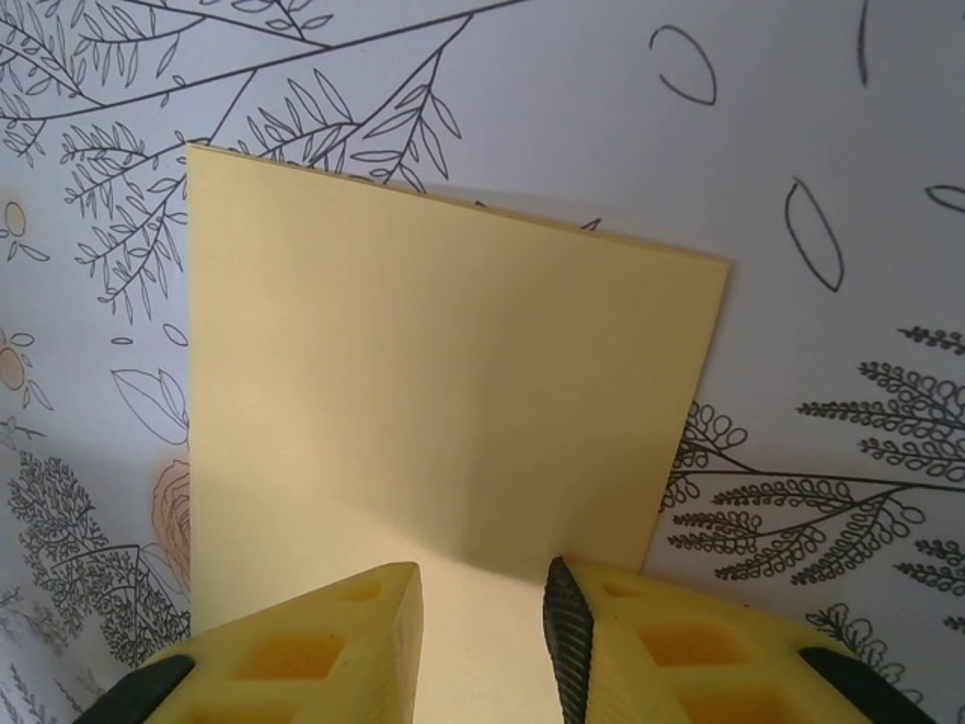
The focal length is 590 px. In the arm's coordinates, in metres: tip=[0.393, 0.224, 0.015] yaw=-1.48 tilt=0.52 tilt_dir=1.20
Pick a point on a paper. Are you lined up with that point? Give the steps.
Paper: pixel (453, 392)
Spot straight below the gripper: (504, 573)
Gap right in the image ≈ -0.008 m
Gap up in the image ≈ 0.030 m
Image right, in the arm's axes = (cos(yaw), sin(yaw)) = (cos(-1.48), sin(-1.48)) = (0.091, -0.996)
Image up, in the arm's axes = (-sin(yaw), cos(yaw)) = (0.996, 0.091)
Move = gap right * image right + gap up * image up = -0.008 * (0.091, -0.996) + 0.030 * (0.996, 0.091) = (0.029, 0.011) m
New position = tip + move = (0.393, 0.224) + (0.029, 0.011) = (0.422, 0.235) m
Length of the move = sqrt(0.029^2 + 0.011^2) = 0.031 m
Lined up (within 0.02 m)? 0.031 >= 0.02, so no
